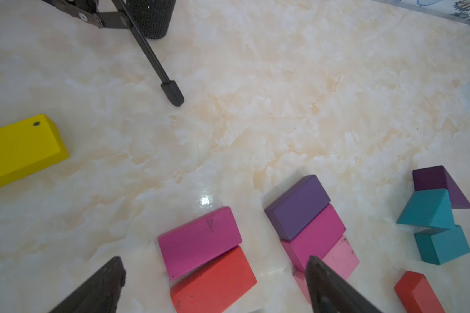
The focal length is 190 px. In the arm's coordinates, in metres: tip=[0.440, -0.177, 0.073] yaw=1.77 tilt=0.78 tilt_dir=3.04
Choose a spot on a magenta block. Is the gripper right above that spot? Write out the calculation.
Magenta block: pixel (199, 240)
Where the gripper would land: (198, 251)
Gap right in the image: about 0.000 m
Gap up in the image: about 0.007 m
Image right, in the arm's axes = (cos(yaw), sin(yaw)) = (cos(1.77), sin(1.77)) = (-0.198, 0.980)
Image up, in the arm's axes = (-sin(yaw), cos(yaw)) = (-0.980, -0.198)
Move = gap right * image right + gap up * image up = 0.000 * (-0.198, 0.980) + 0.007 * (-0.980, -0.198) = (-0.007, -0.001) m
Goal = tip + move = (0.440, -0.177) + (-0.007, -0.001) = (0.433, -0.178) m
Length of the move = sqrt((-0.007)^2 + (-0.001)^2) = 0.007 m
Lined up (within 0.02 m)? 0.007 < 0.02, so yes
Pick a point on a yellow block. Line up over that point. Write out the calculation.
Yellow block: pixel (2, 155)
Where the gripper would land: (198, 251)
Gap right in the image: about -0.128 m
Gap up in the image: about 0.059 m
Image right, in the arm's axes = (cos(yaw), sin(yaw)) = (cos(1.77), sin(1.77)) = (-0.198, 0.980)
Image up, in the arm's axes = (-sin(yaw), cos(yaw)) = (-0.980, -0.198)
Move = gap right * image right + gap up * image up = -0.128 * (-0.198, 0.980) + 0.059 * (-0.980, -0.198) = (-0.032, -0.137) m
Goal = tip + move = (0.440, -0.177) + (-0.032, -0.137) = (0.408, -0.314) m
Length of the move = sqrt((-0.032)^2 + (-0.137)^2) = 0.141 m
Lined up to begin with (within 0.02 m)? 0.141 >= 0.02, so no
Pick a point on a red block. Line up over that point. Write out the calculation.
Red block: pixel (414, 289)
Where the gripper would land: (198, 251)
Gap right in the image: about 0.217 m
Gap up in the image: about -0.044 m
Image right, in the arm's axes = (cos(yaw), sin(yaw)) = (cos(1.77), sin(1.77)) = (-0.198, 0.980)
Image up, in the arm's axes = (-sin(yaw), cos(yaw)) = (-0.980, -0.198)
Move = gap right * image right + gap up * image up = 0.217 * (-0.198, 0.980) + (-0.044) * (-0.980, -0.198) = (0.000, 0.221) m
Goal = tip + move = (0.440, -0.177) + (0.000, 0.221) = (0.440, 0.044) m
Length of the move = sqrt(0.000^2 + 0.221^2) = 0.221 m
Lined up to begin with (within 0.02 m)? 0.221 >= 0.02, so no
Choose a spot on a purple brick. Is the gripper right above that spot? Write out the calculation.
Purple brick: pixel (295, 208)
Where the gripper would land: (198, 251)
Gap right in the image: about 0.088 m
Gap up in the image: about 0.029 m
Image right, in the arm's axes = (cos(yaw), sin(yaw)) = (cos(1.77), sin(1.77)) = (-0.198, 0.980)
Image up, in the arm's axes = (-sin(yaw), cos(yaw)) = (-0.980, -0.198)
Move = gap right * image right + gap up * image up = 0.088 * (-0.198, 0.980) + 0.029 * (-0.980, -0.198) = (-0.046, 0.080) m
Goal = tip + move = (0.440, -0.177) + (-0.046, 0.080) = (0.394, -0.097) m
Length of the move = sqrt((-0.046)^2 + 0.080^2) = 0.092 m
Lined up (within 0.02 m)? 0.092 >= 0.02, so no
